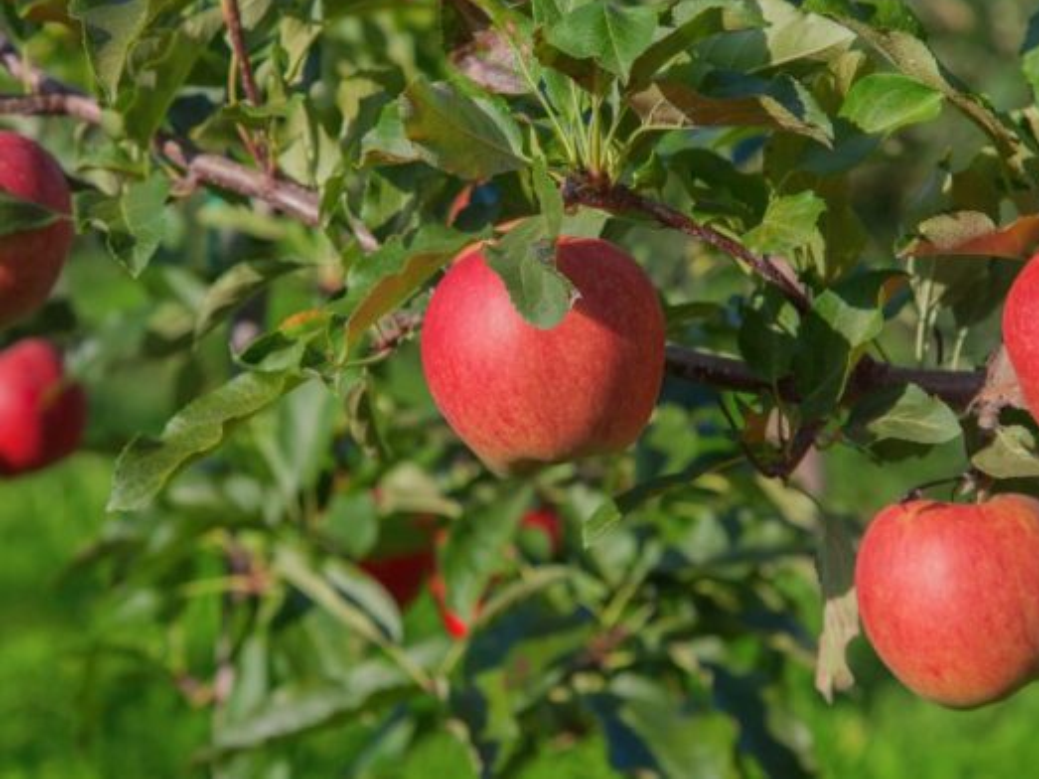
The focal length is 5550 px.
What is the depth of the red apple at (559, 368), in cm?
167.9
